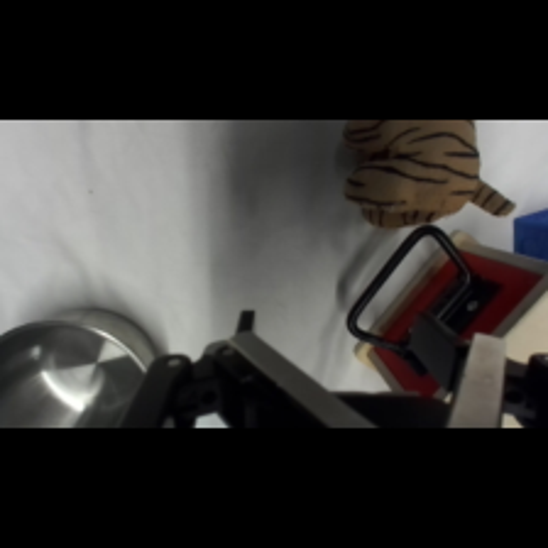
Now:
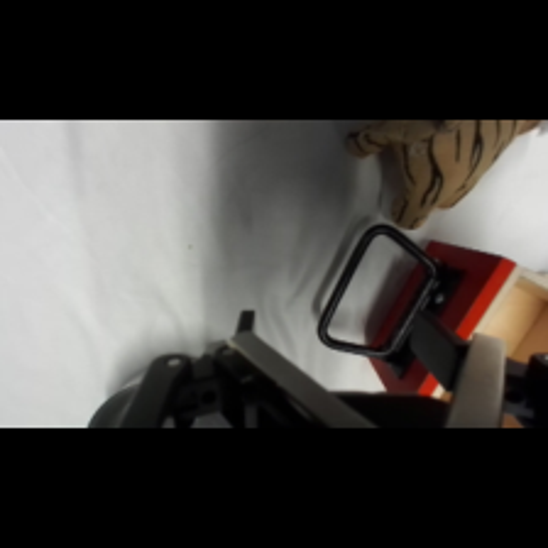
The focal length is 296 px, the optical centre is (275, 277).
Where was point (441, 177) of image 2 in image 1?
moved
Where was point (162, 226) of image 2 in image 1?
[59, 168]
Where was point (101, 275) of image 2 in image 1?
out of view
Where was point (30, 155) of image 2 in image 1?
out of view
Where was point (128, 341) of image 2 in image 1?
[32, 290]
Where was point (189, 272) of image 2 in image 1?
[91, 219]
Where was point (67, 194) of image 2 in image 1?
out of view
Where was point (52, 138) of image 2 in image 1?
out of view
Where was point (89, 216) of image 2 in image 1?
out of view
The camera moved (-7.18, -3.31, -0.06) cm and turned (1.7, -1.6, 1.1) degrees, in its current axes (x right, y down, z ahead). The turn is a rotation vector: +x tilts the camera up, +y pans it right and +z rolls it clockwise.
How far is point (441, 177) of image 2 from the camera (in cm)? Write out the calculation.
In image 1: it moved, so can't triangulate
Estimated depth ≈ 19.3 cm
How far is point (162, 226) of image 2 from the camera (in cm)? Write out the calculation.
In image 1: (59, 168)
Lens distortion: small
With the camera's turn undone = (59, 168) rotated by (-1.7, 1.6, -1.1) degrees = (72, 184)
Disparity in x = 72 - 162 = -90 px
Pixels from centre = 72 - 275 = -203 px
Depth = (focal length * move right - pixels from centre * move ahead) / disparity = (296 * (-7.18) - (-203) * (-0.06)) / (-90) = (-2125.28 - 12.18) / (-90) = -2137.46 / (-90) = 23.7 cm
